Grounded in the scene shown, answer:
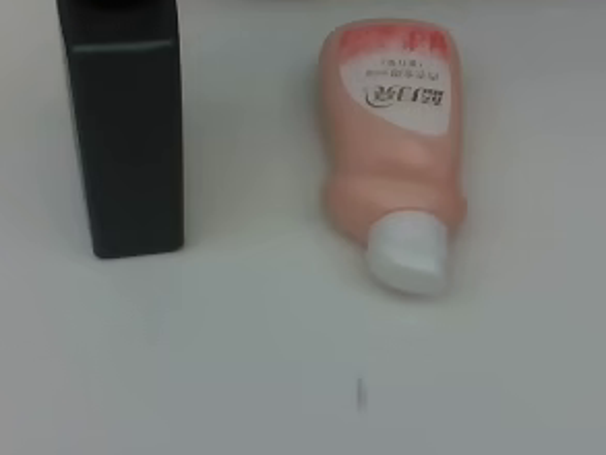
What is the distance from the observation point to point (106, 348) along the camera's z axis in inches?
16.74

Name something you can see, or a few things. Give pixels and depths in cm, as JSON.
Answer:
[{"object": "bottle", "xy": [120, 77], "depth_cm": 37.8}]

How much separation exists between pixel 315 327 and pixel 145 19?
0.125 meters

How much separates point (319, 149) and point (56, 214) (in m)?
0.103

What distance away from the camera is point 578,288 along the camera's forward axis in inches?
17.85

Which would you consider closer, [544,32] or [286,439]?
[286,439]

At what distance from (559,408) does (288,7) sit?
0.211 m

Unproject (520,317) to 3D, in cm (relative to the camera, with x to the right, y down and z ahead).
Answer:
(7.7, 3.2, 44.4)

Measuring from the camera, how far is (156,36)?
0.374m

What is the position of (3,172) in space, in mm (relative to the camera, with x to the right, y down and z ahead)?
(-111, -20, 468)

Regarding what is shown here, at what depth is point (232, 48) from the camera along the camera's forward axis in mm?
516

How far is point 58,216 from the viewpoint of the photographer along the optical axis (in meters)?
0.458

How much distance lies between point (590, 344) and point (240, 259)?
12.7cm

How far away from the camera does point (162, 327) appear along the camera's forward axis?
43.2 cm

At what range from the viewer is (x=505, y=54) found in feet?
1.718

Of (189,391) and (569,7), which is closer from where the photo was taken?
(189,391)

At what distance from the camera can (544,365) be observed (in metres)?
0.432

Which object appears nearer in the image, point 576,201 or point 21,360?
point 21,360
